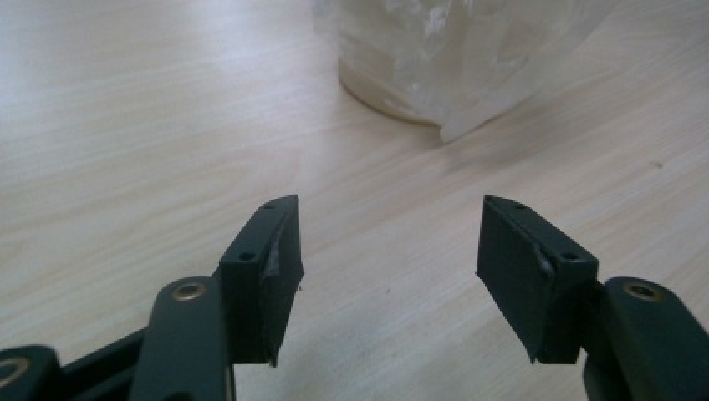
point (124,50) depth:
10.6 inches
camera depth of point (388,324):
5.5 inches
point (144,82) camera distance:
9.5 inches
